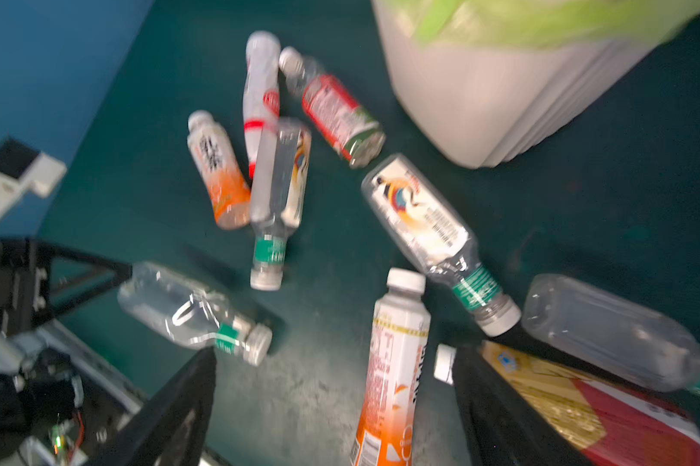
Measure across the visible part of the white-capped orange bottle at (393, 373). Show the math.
Real size ≈ 5.1 cm
Opposite edges: (367, 370), (419, 377)
Size in pixels = √((419 - 367)² + (377 - 370)²) = 52 px
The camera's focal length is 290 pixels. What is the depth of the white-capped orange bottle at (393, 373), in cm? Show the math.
Depth = focal length · real size / size in pixels = 290 · 5.1 / 52 = 28.4 cm
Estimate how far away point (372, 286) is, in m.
0.363
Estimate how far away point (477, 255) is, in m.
0.338
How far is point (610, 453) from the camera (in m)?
0.219
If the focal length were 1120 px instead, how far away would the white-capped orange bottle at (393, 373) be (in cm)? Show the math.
Depth = focal length · real size / size in pixels = 1120 · 5.1 / 52 = 109.8 cm
